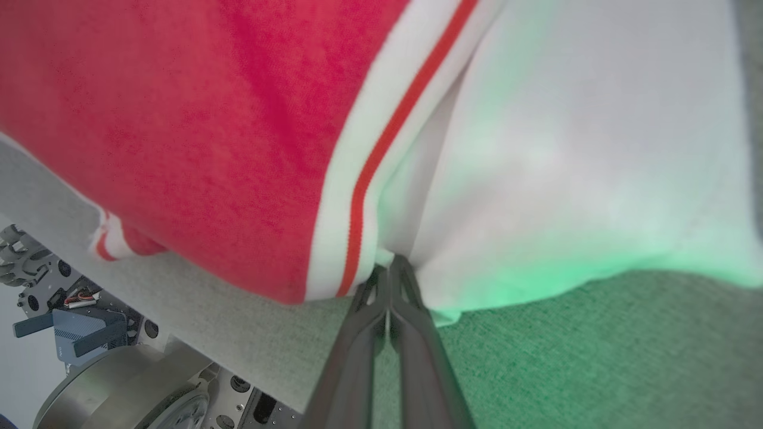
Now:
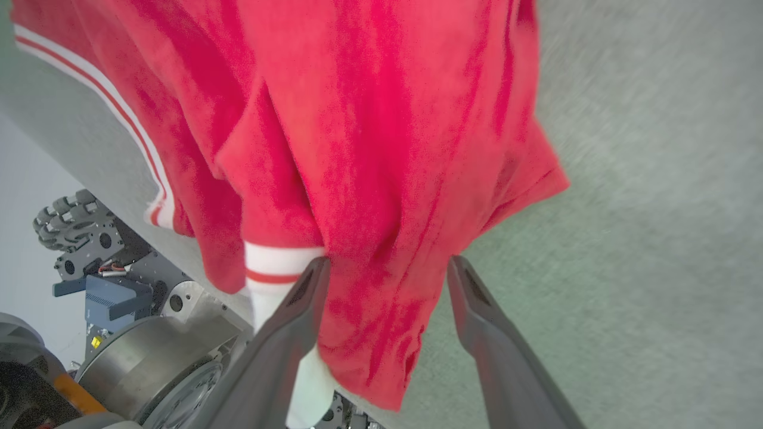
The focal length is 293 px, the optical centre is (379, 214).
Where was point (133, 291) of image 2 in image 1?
[102, 320]
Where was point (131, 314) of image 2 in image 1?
[103, 347]
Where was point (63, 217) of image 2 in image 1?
[14, 247]
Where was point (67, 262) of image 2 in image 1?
[29, 297]
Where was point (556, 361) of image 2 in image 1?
[667, 332]
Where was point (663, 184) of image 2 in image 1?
out of view
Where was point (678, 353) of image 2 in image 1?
out of view
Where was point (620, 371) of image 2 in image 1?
out of view
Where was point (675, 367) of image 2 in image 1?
out of view
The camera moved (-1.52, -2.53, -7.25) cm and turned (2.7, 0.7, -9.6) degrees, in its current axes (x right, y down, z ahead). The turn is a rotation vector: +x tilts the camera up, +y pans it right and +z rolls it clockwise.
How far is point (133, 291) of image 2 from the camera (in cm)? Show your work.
Match in image 1: (102, 320)
Lens distortion: too large to triangulate
Depth by eye ≈ 42.6 cm
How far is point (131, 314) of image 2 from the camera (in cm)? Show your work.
Match in image 1: (103, 347)
Lens distortion: too large to triangulate
Depth by eye ≈ 42.6 cm
